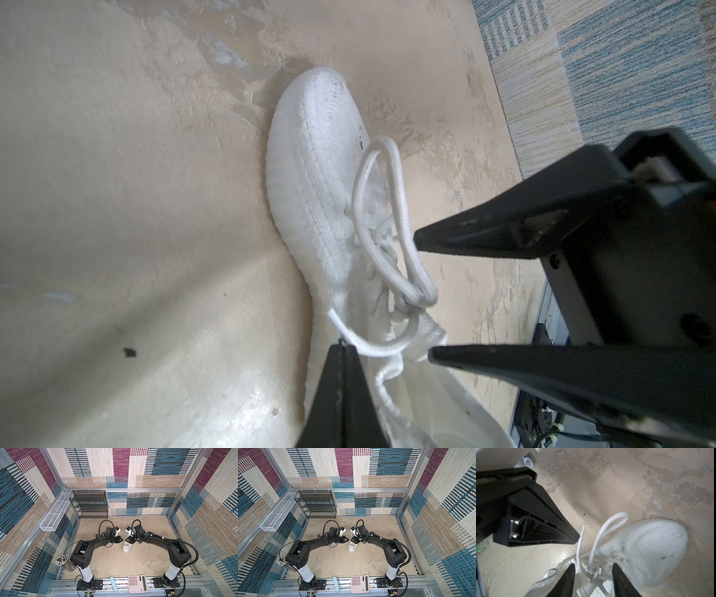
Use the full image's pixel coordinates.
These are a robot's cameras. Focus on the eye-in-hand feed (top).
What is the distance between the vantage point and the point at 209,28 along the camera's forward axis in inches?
5.90

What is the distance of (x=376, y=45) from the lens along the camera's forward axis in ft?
0.843

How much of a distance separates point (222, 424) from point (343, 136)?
0.554ft

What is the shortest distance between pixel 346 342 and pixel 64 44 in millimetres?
175

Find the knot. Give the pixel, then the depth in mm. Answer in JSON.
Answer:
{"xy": [422, 299], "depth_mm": 105}

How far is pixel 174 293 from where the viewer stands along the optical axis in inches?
4.77

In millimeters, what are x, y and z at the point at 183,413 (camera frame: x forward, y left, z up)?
(117, 74, -87)

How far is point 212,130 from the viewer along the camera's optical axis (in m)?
0.143

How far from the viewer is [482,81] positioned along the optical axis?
0.459m

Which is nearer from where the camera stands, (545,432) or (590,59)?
(545,432)

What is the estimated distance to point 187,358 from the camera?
121mm

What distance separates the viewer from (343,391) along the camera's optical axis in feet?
0.229

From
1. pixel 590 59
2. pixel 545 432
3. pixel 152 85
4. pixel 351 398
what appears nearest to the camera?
pixel 351 398

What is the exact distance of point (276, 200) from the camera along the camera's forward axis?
149mm

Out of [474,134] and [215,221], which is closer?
[215,221]

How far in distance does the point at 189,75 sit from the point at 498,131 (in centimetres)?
51.2

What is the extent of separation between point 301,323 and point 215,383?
0.053 meters

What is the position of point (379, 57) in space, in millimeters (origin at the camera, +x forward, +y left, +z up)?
(258, -37, 153)
